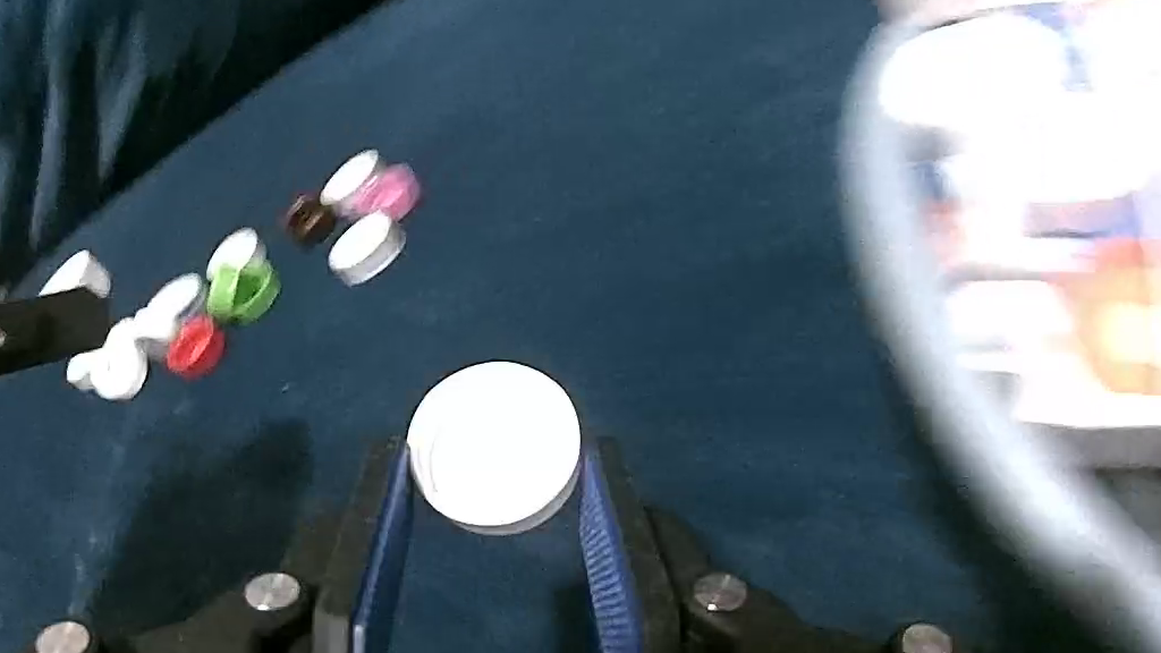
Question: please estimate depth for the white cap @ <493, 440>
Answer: 11.5 cm

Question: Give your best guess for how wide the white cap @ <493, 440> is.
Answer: 2.9 cm

